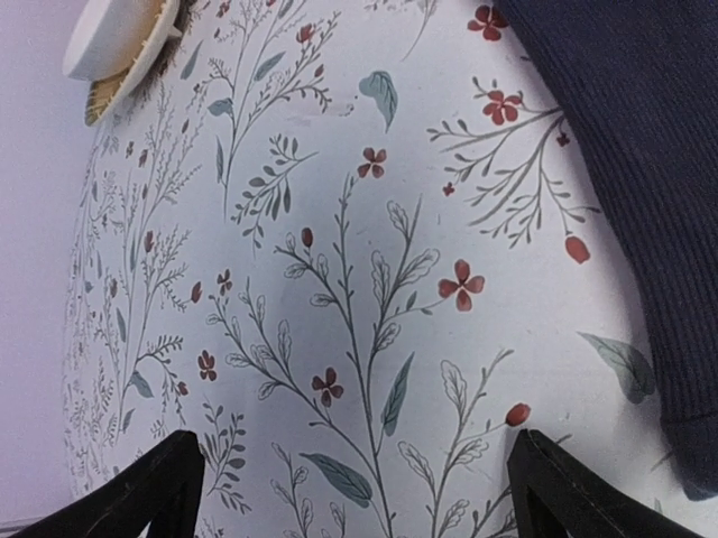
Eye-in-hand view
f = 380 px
Relative to the camera, the surface at column 249, row 506 sits at a depth of 15.7cm.
Given the surface at column 267, row 230 and the surface at column 182, row 22, the farther one from the lens is the surface at column 182, row 22.
The distance of the surface at column 249, row 506 from the surface at column 642, row 270 is about 18.7cm.
